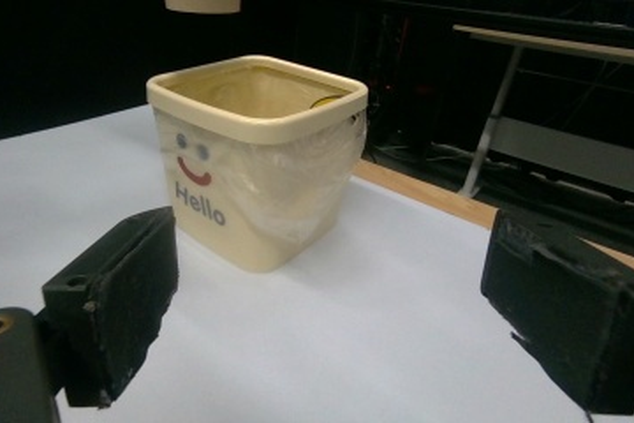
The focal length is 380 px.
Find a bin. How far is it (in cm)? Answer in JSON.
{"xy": [259, 159], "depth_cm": 28.4}
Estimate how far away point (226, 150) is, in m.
0.294
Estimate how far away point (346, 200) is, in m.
0.480
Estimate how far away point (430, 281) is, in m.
0.364
